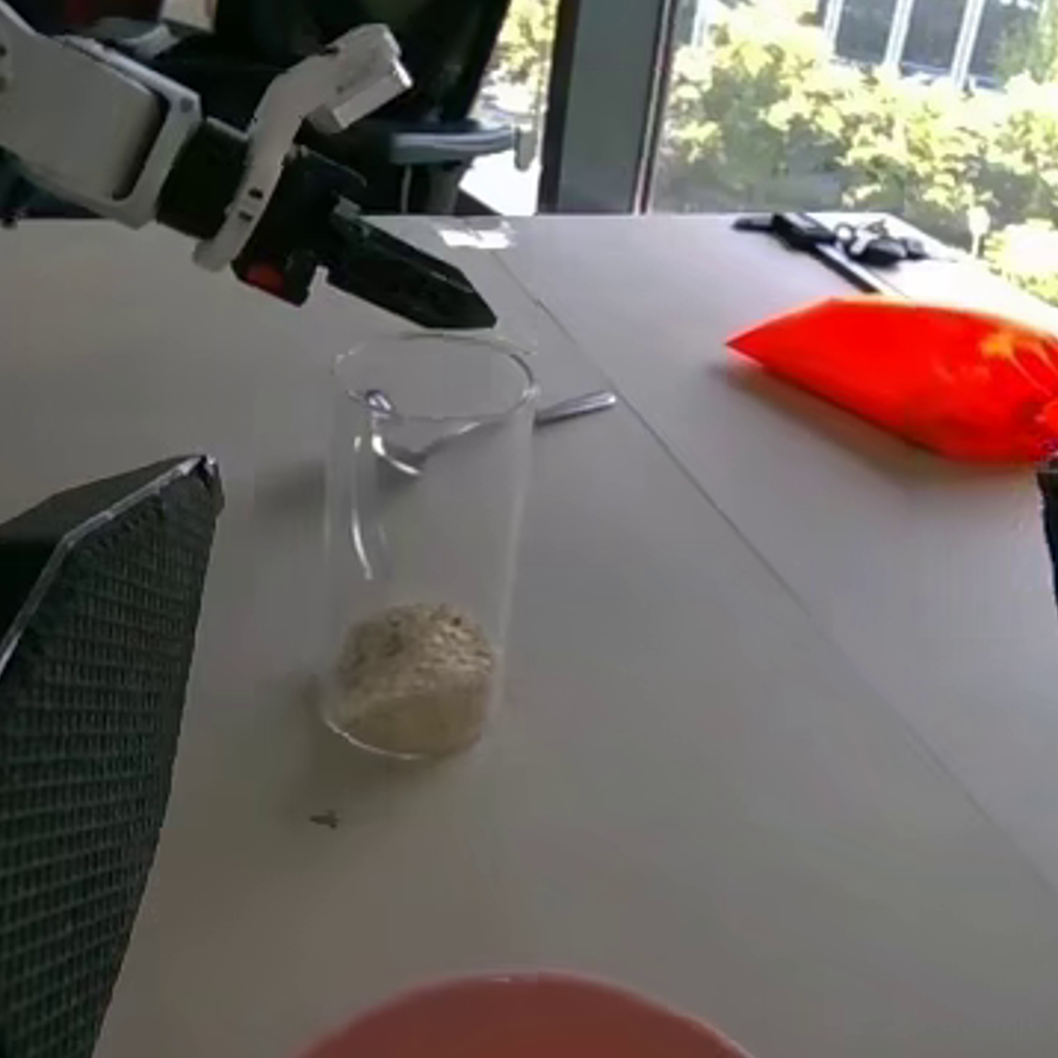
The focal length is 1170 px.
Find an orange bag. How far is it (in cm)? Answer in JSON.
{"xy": [967, 385], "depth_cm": 60.7}
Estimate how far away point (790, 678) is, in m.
0.440
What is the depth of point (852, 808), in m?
0.381
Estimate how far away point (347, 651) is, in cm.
39.3
